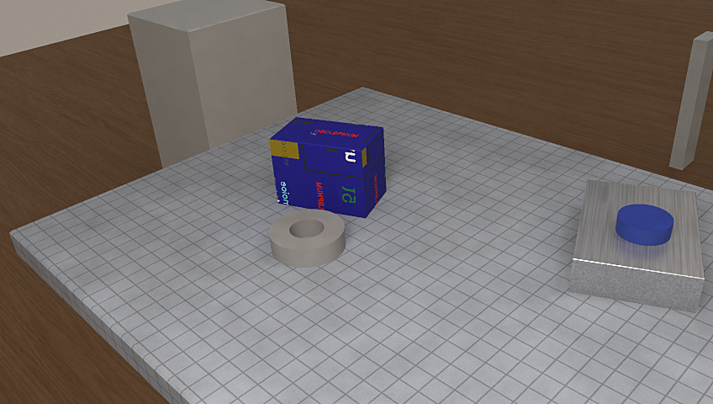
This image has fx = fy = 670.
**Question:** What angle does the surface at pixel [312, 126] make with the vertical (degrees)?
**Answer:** 90

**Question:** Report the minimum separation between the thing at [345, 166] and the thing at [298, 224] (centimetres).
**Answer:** 2.5

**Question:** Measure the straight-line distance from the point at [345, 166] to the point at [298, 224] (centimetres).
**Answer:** 7.1

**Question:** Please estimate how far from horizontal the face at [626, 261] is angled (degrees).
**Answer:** 0

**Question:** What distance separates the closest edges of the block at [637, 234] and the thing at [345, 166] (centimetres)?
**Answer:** 19.6

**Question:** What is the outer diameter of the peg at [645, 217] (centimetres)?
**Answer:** 4.3

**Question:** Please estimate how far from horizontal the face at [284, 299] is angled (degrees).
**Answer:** 0

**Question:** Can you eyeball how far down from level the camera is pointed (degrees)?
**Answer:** 30

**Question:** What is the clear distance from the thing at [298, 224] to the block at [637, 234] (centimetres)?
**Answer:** 19.8

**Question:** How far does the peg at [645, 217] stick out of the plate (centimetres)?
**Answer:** 1.4

